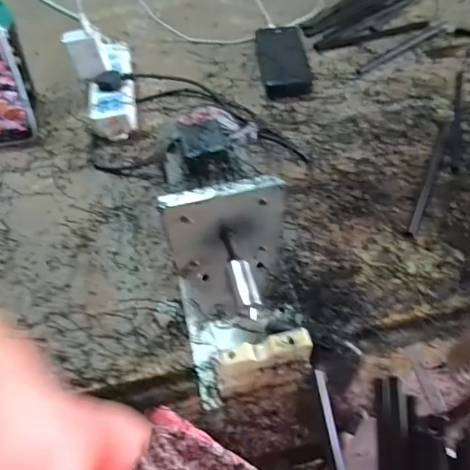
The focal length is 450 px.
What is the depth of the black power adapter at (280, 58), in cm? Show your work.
Endpoints: (276, 27), (291, 96)
True size: about 11.2 cm
Size in the image = sqrt((291 - 276)^2 + (96 - 27)^2) = 71 px
Depth = focal length * true size / size in the image = 450 * 11.2 / 71 = 71.0 cm
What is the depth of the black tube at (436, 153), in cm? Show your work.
Endpoints: (462, 71), (409, 236)
True size: about 22.8 cm
Size in the image = sqrt((462 - 409)^2 + (236 - 71)^2) = 173 px
Depth = focal length * true size / size in the image = 450 * 22.8 / 173 = 59.3 cm
